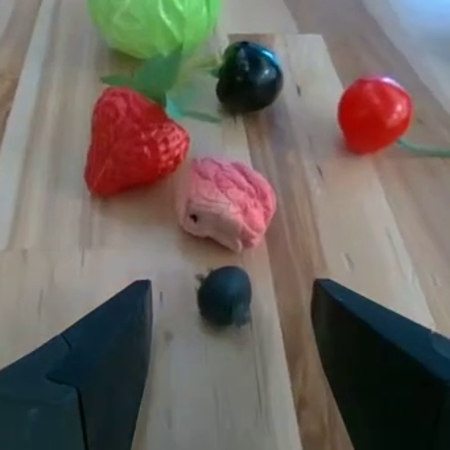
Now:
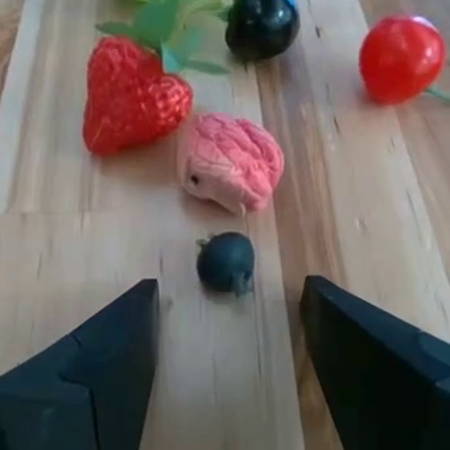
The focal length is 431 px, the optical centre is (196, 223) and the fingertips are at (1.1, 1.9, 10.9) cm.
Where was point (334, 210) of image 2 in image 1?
[322, 246]
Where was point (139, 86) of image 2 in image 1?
[142, 131]
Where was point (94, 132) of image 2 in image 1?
[96, 173]
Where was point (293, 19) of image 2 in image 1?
[278, 76]
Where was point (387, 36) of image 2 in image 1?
[361, 93]
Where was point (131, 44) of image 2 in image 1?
[136, 93]
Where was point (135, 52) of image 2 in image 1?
[139, 100]
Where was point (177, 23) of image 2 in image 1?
[178, 77]
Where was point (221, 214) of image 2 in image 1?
[219, 250]
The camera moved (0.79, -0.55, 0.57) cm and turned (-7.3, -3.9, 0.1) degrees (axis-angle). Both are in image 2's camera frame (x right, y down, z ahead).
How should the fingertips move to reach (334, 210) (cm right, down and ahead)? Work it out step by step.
Same point in image 1: (322, 246)
Lens distortion: small
Corrected for the turn = (322, 246) rotated by (7.3, 3.9, -0.1) degrees = (355, 191)
Shift in x = 355 - 334 = 21 px
Pixels from centre = 355 - 196 = 159 px
Depth = (focal length * move right - pixels from centre * move ahead) / shift = (431 * 0.79 - 159 * 0.57) / 21 = (340.49 - 90.63) / 21 = 249.86 / 21 = 11.9 cm
Right of the camera = (x - centre x) * depth / focal length = (334 - 196) * 11.9 / 431 = 3.8 cm
Down from the camera = (y - centre y) * depth / focal length = (210 - 223) * 11.9 / 431 = -0.4 cm
Offset = (right, down, depth) - fingertips = (3.8, -0.4, 11.9) - (1.1, 1.9, 10.9) = (2.7, -2.3, 1.0) cm
Between the fingers? no
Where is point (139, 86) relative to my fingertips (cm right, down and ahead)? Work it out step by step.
Same point in image 1: (142, 131)
Lens distortion: small
Corrected for the turn = (142, 131) rotated by (7.3, 3.9, -0.1) degrees = (170, 72)
Shift in x = 170 - 139 = 31 px
Pixels from centre = 170 - 196 = -26 px
Depth = (focal length * move right - pixels from centre * move ahead) / shift = (431 * 0.79 - (-26) * 0.57) / 31 = (340.49 - (-14.82)) / 31 = 355.31 / 31 = 11.5 cm
Right of the camera = (x - centre x) * depth / focal length = (139 - 196) * 11.5 / 431 = -1.5 cm
Down from the camera = (y - centre y) * depth / focal length = (86 - 223) * 11.5 / 431 = -3.7 cm
Offset = (right, down, depth) - fingertips = (-1.5, -3.7, 11.5) - (1.1, 1.9, 10.9) = (-2.6, -5.6, 0.6) cm
Between the fingers? no
